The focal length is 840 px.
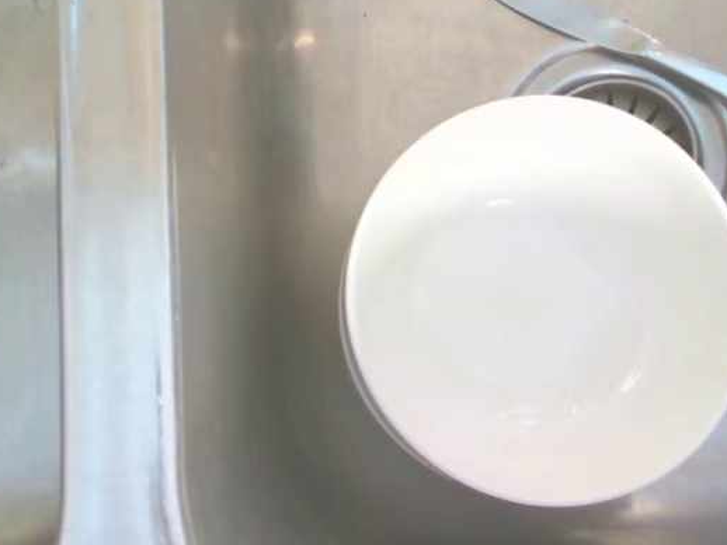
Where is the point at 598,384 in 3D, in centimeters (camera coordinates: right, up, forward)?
(9.3, -4.4, 33.3)

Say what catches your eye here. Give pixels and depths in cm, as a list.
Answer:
- white bowl (545, 297): 33.9 cm
- knife (614, 34): 41.4 cm

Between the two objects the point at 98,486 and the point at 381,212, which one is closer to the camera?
the point at 98,486

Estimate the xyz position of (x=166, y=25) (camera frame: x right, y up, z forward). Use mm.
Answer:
(-55, 69, 236)

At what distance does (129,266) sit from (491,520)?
0.24 meters

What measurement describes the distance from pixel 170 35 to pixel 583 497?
8.50 inches

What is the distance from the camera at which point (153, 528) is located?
224mm

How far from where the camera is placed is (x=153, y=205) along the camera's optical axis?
0.758 ft

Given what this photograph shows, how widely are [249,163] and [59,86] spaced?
0.476ft

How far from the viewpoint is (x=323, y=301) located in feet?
1.33

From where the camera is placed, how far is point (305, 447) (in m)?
0.40

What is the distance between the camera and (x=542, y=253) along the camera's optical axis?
33.9cm

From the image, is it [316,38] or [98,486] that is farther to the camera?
[316,38]

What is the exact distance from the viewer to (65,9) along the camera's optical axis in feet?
0.76

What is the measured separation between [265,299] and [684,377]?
18.4cm

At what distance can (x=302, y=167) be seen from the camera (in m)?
0.41

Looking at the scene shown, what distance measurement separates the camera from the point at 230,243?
0.32 metres
